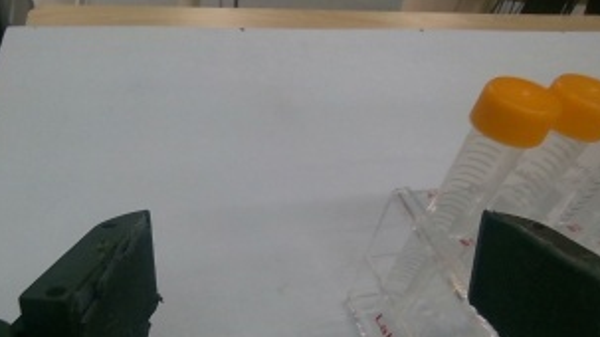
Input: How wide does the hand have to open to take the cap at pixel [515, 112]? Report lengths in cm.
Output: 2.0 cm
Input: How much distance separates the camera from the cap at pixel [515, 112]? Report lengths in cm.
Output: 11.4 cm
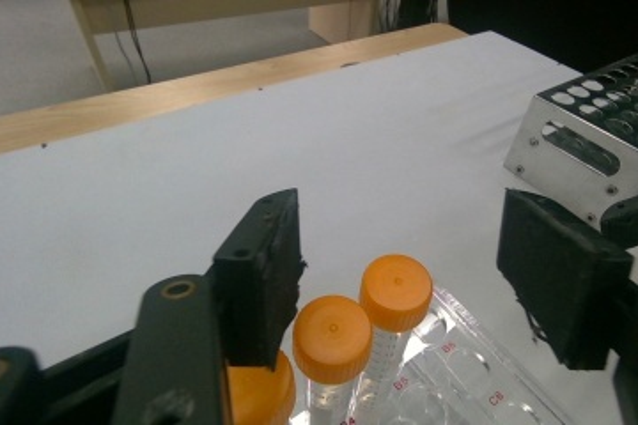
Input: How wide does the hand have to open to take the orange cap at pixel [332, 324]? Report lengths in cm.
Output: 1.9 cm
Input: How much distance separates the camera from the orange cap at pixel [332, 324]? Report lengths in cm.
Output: 9.9 cm
